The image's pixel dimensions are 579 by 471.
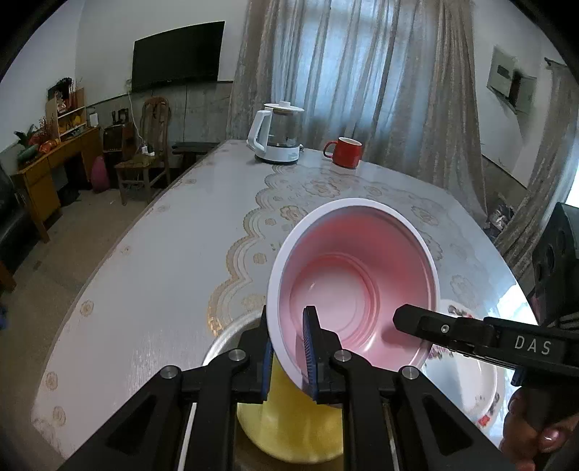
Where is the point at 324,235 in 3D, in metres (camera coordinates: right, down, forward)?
(0.022, -0.010, 0.131)

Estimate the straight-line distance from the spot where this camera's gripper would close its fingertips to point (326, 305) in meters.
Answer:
0.030

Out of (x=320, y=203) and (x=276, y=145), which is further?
(x=276, y=145)

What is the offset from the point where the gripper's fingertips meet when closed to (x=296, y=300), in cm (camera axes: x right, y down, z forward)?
(0.5, -0.5, 0.5)

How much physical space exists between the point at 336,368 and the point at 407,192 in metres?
0.686

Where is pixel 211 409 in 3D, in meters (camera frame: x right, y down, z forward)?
(-0.022, 0.045, 0.049)

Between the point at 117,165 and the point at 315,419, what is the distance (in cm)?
228.1

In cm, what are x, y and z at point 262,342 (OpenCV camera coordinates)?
(-1.0, 3.7, 8.6)

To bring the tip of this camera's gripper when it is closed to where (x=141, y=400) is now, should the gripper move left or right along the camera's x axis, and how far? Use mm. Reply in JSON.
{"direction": "left", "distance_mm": 46}

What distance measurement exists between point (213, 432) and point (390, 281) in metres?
0.138

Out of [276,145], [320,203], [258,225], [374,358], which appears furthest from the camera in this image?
[276,145]

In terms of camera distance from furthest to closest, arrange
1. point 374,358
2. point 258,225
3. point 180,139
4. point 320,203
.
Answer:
point 180,139, point 320,203, point 258,225, point 374,358

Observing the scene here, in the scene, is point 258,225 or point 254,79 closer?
point 258,225

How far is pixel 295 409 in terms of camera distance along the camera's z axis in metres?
0.161

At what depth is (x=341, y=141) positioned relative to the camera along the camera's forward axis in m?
0.619

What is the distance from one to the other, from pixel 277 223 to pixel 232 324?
0.236 metres

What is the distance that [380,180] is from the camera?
639 mm

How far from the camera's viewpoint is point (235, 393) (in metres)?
0.063

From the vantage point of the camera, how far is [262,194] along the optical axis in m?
0.452

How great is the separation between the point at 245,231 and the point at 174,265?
0.126 metres

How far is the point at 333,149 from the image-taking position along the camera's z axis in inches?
65.91

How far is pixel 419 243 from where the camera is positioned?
0.404 feet

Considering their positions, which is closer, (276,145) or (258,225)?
(258,225)

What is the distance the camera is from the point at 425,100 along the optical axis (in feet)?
3.810

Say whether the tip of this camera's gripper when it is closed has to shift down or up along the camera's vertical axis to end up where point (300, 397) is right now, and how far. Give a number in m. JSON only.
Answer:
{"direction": "down", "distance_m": 0.095}

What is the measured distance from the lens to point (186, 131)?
1.744 meters

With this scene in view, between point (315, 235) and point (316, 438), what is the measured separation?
174mm
